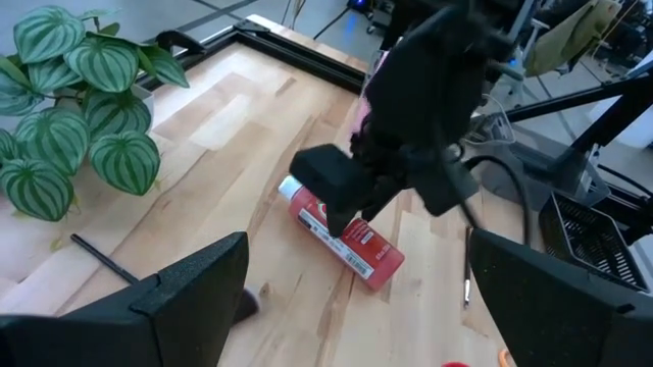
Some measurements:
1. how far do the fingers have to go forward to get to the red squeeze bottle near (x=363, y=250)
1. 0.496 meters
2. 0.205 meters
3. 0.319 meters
2
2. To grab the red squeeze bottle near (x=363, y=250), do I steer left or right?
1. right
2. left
1
